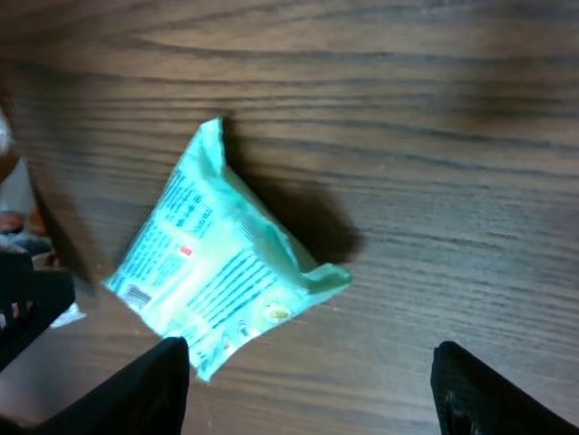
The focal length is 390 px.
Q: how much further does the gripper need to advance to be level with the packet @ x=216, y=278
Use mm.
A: 60mm
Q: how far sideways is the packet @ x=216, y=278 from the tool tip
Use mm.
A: 39mm to the left
